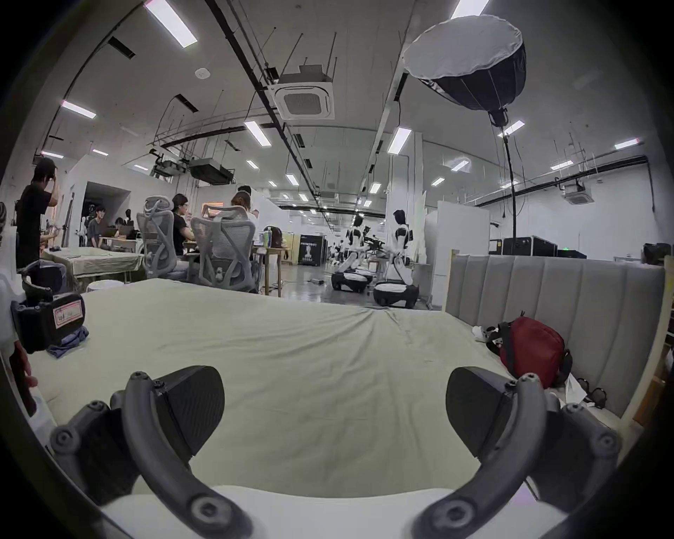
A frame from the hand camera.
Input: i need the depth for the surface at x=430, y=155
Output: 5.87 meters
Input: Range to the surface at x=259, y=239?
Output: 2.10 meters
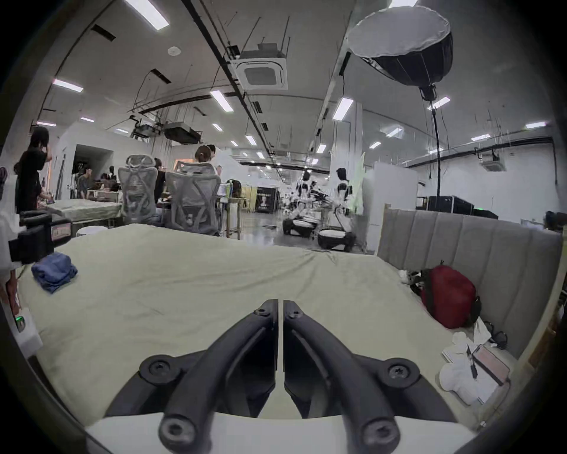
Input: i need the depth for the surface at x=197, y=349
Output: 0.24 meters
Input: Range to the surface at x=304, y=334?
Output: 0.07 meters
